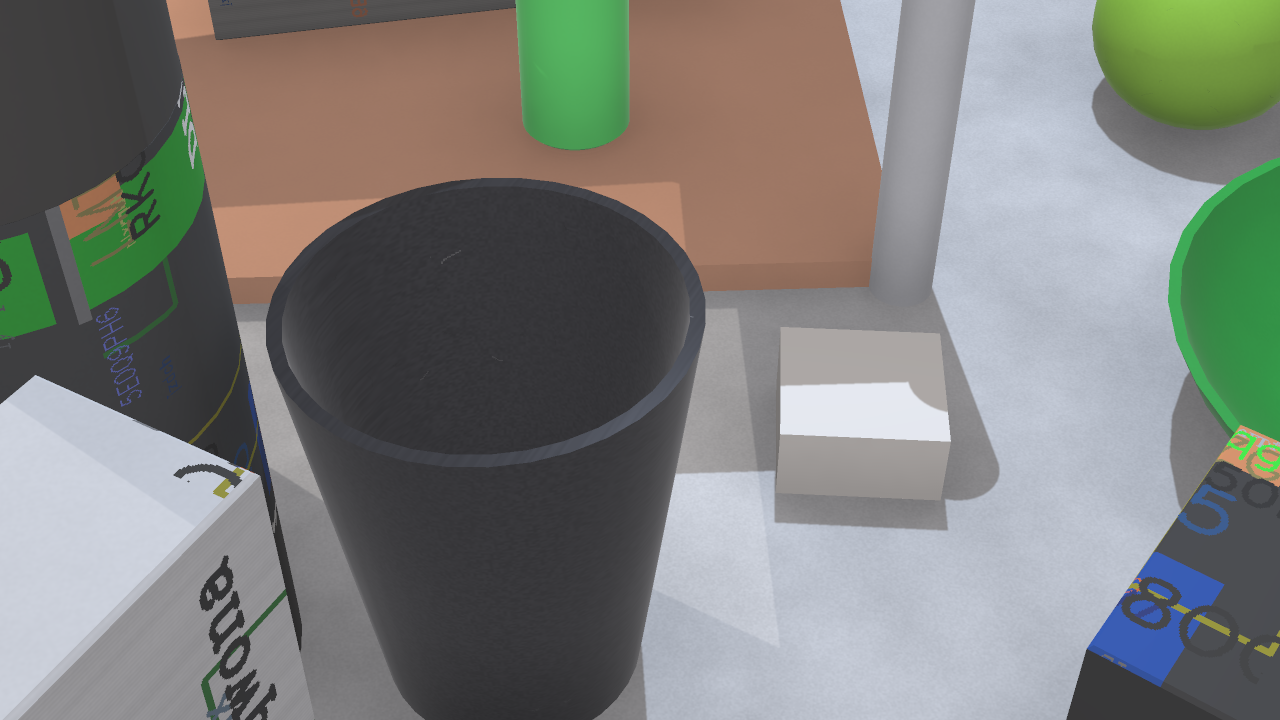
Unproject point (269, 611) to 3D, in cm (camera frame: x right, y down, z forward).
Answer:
(-4.7, 3.2, 21.4)

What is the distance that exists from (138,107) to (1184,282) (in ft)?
0.879

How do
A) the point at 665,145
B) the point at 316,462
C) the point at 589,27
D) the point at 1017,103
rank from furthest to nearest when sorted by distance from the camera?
the point at 1017,103 → the point at 665,145 → the point at 589,27 → the point at 316,462

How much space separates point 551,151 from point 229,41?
4.93 inches

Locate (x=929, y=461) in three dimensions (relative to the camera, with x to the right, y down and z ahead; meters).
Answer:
(0.070, 0.025, 0.410)

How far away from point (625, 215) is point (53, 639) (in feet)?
0.591

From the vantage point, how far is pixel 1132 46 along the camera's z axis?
0.508 meters

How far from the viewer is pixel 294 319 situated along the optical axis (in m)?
0.326

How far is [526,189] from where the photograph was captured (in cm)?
34.8

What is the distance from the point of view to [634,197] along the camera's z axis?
1.624 feet

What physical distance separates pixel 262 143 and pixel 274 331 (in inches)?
8.43

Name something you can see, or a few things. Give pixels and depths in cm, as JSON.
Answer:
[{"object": "block", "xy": [861, 414], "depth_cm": 41.2}]

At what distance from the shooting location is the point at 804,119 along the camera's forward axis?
524 mm

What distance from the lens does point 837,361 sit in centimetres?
42.6

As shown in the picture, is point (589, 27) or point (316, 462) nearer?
point (316, 462)

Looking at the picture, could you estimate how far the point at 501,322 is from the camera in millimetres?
368

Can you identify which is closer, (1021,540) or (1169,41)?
(1021,540)

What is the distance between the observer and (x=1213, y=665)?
0.945 ft
